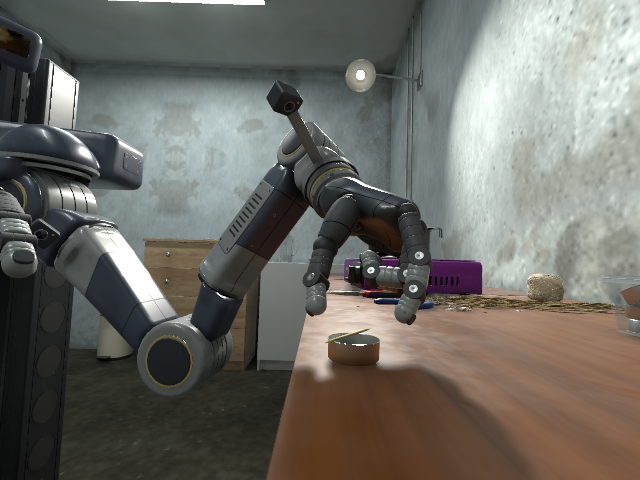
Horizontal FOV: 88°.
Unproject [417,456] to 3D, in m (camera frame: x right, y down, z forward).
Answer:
(0.036, 0.079, 0.121)

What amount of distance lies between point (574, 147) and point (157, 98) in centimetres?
320.5

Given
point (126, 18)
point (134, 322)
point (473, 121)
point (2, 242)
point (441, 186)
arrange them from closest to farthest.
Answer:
point (2, 242)
point (134, 322)
point (473, 121)
point (441, 186)
point (126, 18)

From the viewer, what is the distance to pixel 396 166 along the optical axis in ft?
8.934

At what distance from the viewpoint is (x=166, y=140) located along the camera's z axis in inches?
116.85

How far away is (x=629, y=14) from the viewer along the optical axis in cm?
66.8

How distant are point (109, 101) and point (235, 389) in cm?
274.3

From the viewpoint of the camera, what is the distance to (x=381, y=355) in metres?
0.251

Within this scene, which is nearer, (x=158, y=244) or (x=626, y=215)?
(x=626, y=215)

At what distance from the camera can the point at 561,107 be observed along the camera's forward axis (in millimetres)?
851

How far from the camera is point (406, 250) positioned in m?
0.249

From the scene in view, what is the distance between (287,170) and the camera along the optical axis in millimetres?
396

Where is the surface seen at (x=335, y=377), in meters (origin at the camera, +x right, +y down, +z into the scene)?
(0.009, 0.083, 0.200)

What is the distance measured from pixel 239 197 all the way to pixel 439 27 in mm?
1941

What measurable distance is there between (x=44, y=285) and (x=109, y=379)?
193.2 cm

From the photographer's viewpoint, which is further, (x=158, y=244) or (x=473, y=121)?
(x=158, y=244)

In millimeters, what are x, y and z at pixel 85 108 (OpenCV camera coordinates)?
(-2117, -1187, 2985)

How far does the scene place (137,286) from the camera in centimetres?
43.8

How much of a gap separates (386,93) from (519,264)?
243.7cm

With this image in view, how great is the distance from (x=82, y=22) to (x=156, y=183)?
4.147 ft

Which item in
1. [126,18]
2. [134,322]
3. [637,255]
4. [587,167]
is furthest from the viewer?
[126,18]

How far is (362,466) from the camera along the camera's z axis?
0.114 metres

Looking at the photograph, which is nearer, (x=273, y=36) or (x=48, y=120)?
(x=48, y=120)
